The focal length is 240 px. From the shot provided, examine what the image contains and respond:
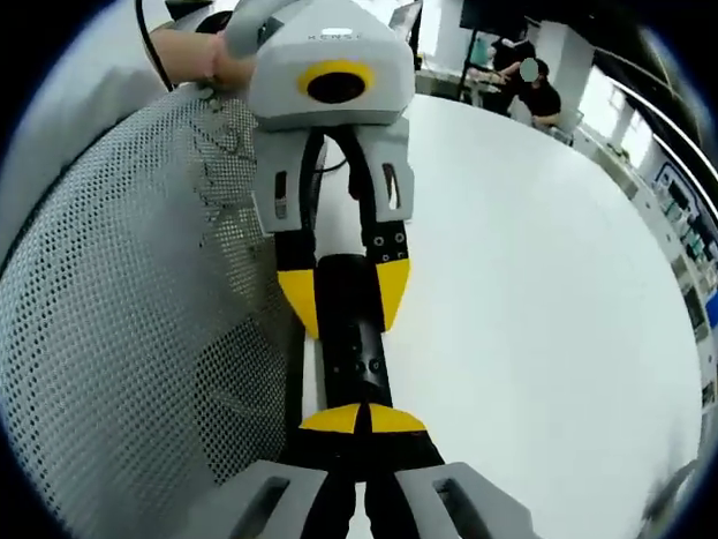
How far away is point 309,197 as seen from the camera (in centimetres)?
15.7

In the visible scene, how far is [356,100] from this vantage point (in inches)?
3.38

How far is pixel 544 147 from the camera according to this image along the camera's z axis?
478 mm

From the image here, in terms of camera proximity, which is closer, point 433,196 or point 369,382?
point 369,382

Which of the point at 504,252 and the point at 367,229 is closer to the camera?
the point at 367,229

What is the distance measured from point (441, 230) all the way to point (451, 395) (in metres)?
0.15

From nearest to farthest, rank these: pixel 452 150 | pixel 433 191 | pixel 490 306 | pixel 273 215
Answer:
pixel 273 215 → pixel 490 306 → pixel 433 191 → pixel 452 150

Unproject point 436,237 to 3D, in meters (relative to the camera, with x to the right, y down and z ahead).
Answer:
(0.072, -0.031, 0.219)

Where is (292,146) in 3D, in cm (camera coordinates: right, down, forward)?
(-3.6, -6.8, 11.7)

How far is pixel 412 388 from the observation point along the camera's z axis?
140 mm

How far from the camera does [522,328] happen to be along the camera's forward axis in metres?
0.17

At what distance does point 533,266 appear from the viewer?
0.21m

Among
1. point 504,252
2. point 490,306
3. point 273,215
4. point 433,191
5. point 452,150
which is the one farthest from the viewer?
point 452,150

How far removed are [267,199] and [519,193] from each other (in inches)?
13.16

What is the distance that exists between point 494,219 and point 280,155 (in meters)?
0.23

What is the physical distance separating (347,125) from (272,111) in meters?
0.04

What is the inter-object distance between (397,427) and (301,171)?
133 mm

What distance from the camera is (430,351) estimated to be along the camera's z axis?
15.5 cm

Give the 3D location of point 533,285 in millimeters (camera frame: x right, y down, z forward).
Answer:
(168, 13, 191)

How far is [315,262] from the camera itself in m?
0.15

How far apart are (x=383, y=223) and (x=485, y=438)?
6.14 inches

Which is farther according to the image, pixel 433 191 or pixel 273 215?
pixel 433 191

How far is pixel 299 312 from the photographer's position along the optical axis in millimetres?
152
